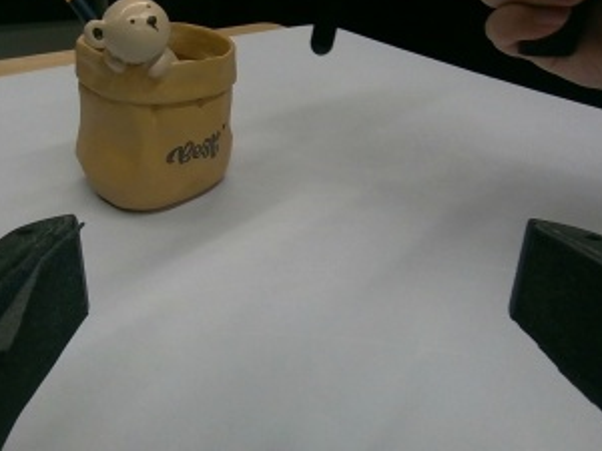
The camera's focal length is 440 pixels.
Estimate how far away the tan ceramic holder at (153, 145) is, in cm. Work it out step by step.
True span ≈ 7.4 cm
Edge pixels: (81, 116), (229, 116)
Span in the image = 229 − 81 = 148 px
Distance = focal length × true span ÷ span in the image = 440 × 7.4 ÷ 148 = 22.0 cm
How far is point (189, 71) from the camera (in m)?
0.20
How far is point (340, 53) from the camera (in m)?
0.52
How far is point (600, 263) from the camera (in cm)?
7.1
